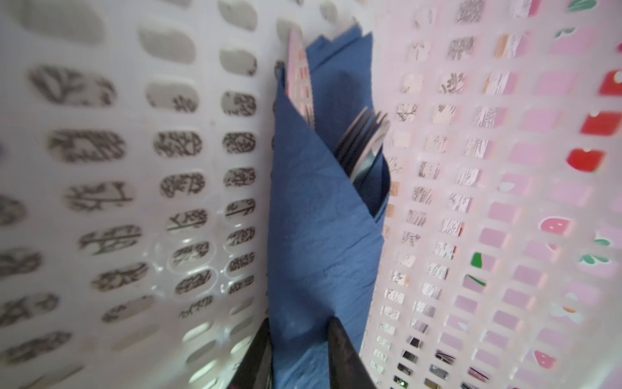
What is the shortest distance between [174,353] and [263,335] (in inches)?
1.19

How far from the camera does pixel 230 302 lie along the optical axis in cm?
8.5

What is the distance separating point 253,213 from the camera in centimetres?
7.9

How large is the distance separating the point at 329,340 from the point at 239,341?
0.040m

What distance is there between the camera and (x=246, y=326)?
95 mm

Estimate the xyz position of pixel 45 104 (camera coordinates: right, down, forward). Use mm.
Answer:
(-45, -17, 38)

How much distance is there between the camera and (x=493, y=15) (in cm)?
7.6

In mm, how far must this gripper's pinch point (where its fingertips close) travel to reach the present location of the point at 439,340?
88

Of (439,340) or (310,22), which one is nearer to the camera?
(310,22)

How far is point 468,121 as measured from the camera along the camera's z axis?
3.47 inches

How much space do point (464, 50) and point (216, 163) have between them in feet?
0.327

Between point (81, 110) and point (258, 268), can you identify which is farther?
point (258, 268)

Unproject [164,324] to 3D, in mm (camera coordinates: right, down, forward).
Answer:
(-44, 36, 69)

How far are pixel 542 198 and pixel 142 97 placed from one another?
0.132m

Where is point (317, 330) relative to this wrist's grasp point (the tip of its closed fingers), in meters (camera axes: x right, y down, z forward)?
(0.006, -0.008, -0.016)

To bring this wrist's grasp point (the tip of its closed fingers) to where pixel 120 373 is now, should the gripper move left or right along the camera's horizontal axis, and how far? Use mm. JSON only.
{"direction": "left", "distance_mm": 53}

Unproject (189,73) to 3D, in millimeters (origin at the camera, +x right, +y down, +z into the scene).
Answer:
(-26, -29, 51)

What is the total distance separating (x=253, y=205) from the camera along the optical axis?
0.078m

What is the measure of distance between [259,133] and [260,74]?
0.62 inches

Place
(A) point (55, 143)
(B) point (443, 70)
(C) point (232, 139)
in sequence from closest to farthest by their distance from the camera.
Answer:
(A) point (55, 143) < (C) point (232, 139) < (B) point (443, 70)

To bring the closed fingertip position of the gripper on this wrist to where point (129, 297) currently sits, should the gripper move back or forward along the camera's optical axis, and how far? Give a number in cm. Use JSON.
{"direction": "back", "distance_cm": 3.5}

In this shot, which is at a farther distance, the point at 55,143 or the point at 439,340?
the point at 439,340

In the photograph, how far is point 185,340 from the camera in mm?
76

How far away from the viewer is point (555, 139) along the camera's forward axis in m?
0.074

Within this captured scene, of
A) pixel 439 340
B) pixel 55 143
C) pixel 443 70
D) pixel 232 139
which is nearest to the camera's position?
pixel 55 143

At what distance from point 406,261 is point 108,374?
13.3cm

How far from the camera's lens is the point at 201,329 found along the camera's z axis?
7.9cm
